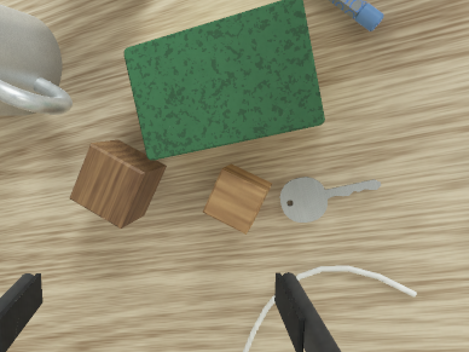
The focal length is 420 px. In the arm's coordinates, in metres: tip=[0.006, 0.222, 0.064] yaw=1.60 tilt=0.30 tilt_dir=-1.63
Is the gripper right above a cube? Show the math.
Cube: pixel (237, 197)
Where the gripper would land: (232, 209)
Error right in the picture ≈ 0.003 m
Error up in the picture ≈ 0.007 m
Picture right, in the arm's axes = (cos(yaw), sin(yaw)) = (cos(1.60), sin(1.60)) = (-0.029, 1.000)
Picture up, in the arm's axes = (-sin(yaw), cos(yaw)) = (-1.000, -0.029)
Move = error right × picture right + error up × picture up = 0.003 × (-0.029, 1.000) + 0.007 × (-1.000, -0.029) = (-0.007, 0.003) m
Target = tip + move = (0.006, 0.222) + (-0.007, 0.003) = (-0.001, 0.225) m
Distance to move = √((-0.007)² + 0.003²) = 0.008 m
Lined up (within 0.02 m)? 0.008 < 0.02, so yes
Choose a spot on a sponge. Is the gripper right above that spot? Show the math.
Sponge: pixel (226, 81)
Where the gripper would land: (232, 209)
Error right in the picture ≈ -0.001 m
Error up in the picture ≈ 0.070 m
Picture right, in the arm's axes = (cos(yaw), sin(yaw)) = (cos(1.60), sin(1.60)) = (-0.029, 1.000)
Picture up, in the arm's axes = (-sin(yaw), cos(yaw)) = (-1.000, -0.029)
Move = error right × picture right + error up × picture up = -0.001 × (-0.029, 1.000) + 0.070 × (-1.000, -0.029) = (-0.070, -0.003) m
Target = tip + move = (0.006, 0.222) + (-0.070, -0.003) = (-0.064, 0.219) m
Distance to move = √((-0.070)² + (-0.003)²) = 0.070 m
Lined up (within 0.02 m)? 0.070 ≥ 0.02, so no
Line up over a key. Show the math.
Key: pixel (314, 196)
Where the gripper would land: (232, 209)
Error right in the picture ≈ 0.045 m
Error up in the picture ≈ 0.006 m
Picture right, in the arm's axes = (cos(yaw), sin(yaw)) = (cos(1.60), sin(1.60)) = (-0.029, 1.000)
Picture up, in the arm's axes = (-sin(yaw), cos(yaw)) = (-1.000, -0.029)
Move = error right × picture right + error up × picture up = 0.045 × (-0.029, 1.000) + 0.006 × (-1.000, -0.029) = (-0.007, 0.045) m
Target = tip + move = (0.006, 0.222) + (-0.007, 0.045) = (-0.001, 0.267) m
Distance to move = √((-0.007)² + 0.045²) = 0.046 m
Lined up before the move (within 0.02 m)? 0.046 ≥ 0.02, so no
